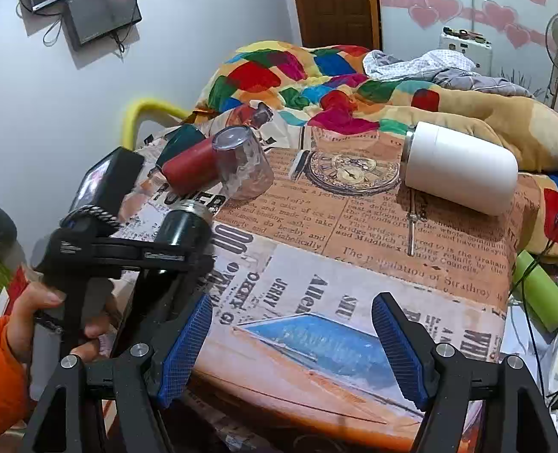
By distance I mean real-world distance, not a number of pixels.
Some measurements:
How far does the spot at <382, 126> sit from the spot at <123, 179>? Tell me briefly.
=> ~58.3 cm
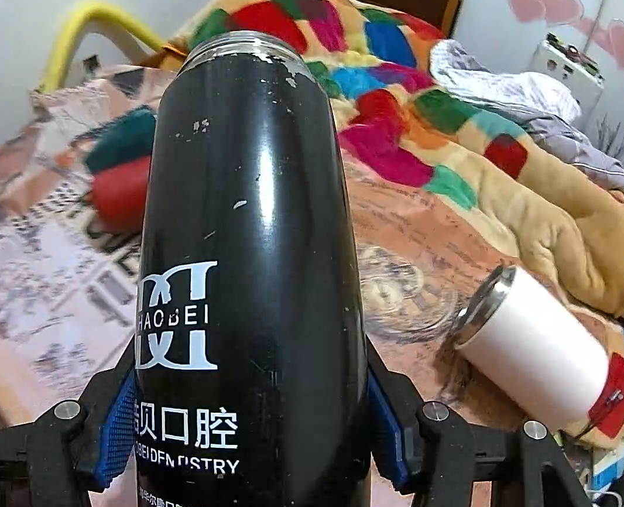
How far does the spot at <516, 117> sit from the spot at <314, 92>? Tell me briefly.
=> ~73.0 cm
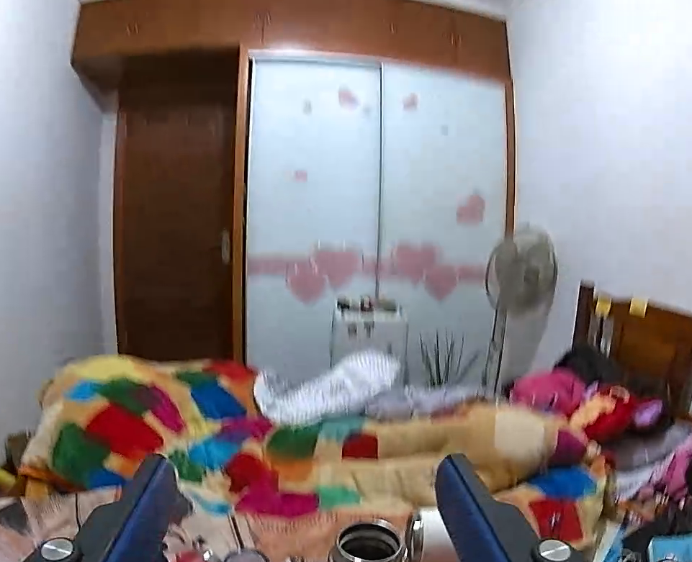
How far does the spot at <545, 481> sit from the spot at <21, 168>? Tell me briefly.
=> ~232.0 cm
